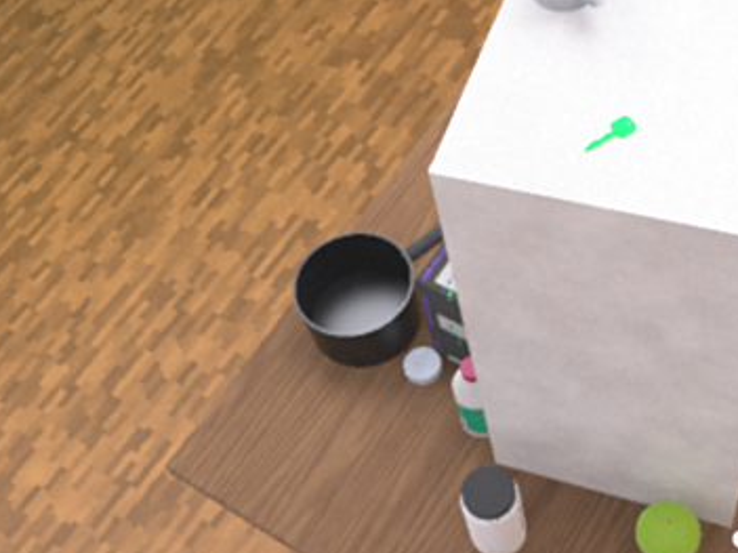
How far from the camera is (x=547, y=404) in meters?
1.285

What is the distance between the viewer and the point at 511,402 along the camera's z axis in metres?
1.316

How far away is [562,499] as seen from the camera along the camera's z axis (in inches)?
56.98

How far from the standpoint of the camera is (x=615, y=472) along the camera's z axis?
1373 millimetres

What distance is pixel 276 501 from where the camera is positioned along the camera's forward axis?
1523 millimetres

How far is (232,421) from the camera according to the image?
63.15 inches

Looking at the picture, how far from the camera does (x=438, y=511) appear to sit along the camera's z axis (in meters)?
1.470

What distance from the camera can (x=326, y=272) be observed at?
166.9 cm

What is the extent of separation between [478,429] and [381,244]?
0.308 metres

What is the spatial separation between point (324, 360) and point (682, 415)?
23.43 inches

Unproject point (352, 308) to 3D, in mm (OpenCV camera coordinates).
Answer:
(-24, 47, 1665)

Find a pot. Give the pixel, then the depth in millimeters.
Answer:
(362, 297), 1672 millimeters

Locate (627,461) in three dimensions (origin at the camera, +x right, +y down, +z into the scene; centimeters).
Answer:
(30.8, 22.0, 133.4)
